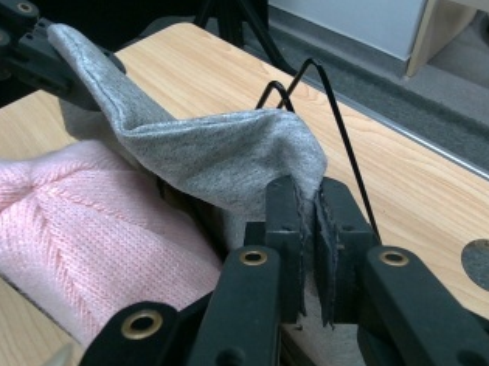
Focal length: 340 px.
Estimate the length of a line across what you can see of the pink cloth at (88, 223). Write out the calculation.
Real span ≈ 5.5 cm
Edge pixels: (22, 291), (140, 172)
Span in pixels = √((140 - 22)² + (291 - 172)²) = 168 px
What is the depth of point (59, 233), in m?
0.097
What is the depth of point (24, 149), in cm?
38.8
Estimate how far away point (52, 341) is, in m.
0.260
